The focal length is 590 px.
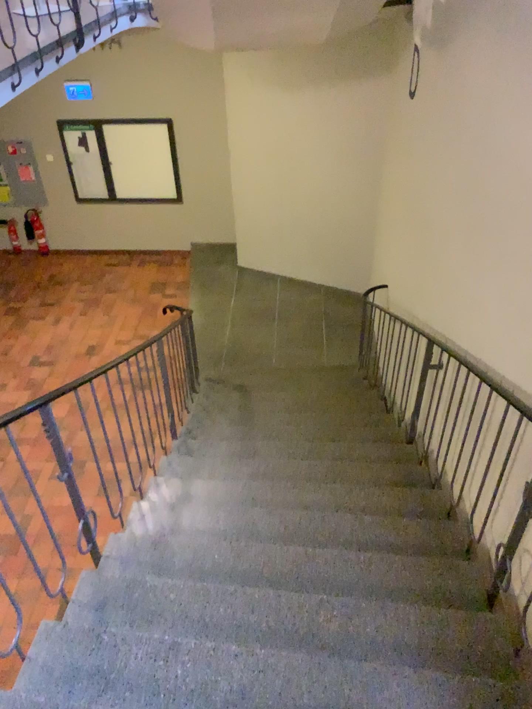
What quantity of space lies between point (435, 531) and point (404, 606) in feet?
2.02

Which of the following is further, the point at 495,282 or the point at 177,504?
the point at 177,504

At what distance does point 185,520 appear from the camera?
2.88 meters

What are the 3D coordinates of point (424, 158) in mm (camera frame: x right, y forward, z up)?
(1131, 4211, 1344)

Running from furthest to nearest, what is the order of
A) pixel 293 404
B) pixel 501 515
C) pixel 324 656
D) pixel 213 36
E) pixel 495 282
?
pixel 293 404 > pixel 213 36 > pixel 495 282 > pixel 501 515 > pixel 324 656

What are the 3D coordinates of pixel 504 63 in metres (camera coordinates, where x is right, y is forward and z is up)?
(1.05, 2.59, 1.24)

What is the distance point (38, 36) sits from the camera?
3453 millimetres

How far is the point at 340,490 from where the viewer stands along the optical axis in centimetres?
328

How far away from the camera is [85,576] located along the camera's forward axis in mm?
2303

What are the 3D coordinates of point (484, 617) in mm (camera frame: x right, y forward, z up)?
(827, 2227, -1018)

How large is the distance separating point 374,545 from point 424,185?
8.60 feet

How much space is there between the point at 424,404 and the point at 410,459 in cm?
36

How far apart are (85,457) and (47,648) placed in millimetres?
832

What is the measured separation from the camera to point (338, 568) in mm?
2502

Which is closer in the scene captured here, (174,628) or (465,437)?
(174,628)

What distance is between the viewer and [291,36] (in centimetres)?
427

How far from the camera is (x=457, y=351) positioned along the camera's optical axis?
305 cm

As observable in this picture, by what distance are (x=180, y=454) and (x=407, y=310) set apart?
6.89 ft

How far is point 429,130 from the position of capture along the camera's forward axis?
4.02m

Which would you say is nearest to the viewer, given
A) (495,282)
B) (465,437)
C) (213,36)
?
(495,282)

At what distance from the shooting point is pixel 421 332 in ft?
12.5

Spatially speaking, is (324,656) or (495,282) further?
(495,282)

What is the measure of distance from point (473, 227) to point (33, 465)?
233cm
